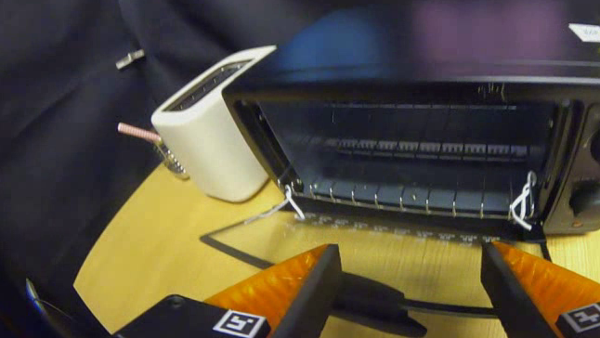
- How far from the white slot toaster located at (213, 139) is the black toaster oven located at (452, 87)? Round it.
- 29 cm.
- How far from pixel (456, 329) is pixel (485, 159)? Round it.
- 20 cm.
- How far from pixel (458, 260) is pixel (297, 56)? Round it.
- 26 cm.
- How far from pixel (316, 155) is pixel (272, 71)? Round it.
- 13 cm.
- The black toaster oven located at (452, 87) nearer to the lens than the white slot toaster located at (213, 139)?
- Yes.
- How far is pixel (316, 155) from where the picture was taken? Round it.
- 34 cm.
